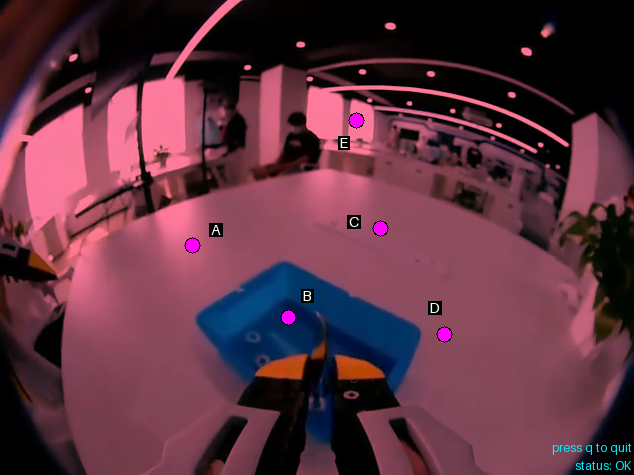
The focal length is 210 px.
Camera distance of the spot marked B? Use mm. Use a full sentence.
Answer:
In this image, the depth of the spot marked B is roughly 234 millimetres.
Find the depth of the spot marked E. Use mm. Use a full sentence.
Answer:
The spot marked E has a depth from the camera of 4758 millimetres.
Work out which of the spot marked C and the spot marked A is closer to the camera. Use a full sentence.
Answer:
In the comparison between the spot marked C and the spot marked A, the closer to the camera is the spot marked A.
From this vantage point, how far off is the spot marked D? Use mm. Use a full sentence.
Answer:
The scene depth at the spot marked D is 215 millimetres.
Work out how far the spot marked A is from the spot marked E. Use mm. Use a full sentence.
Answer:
A straight line from the spot marked A to the spot marked E would be 5783 millimetres long.
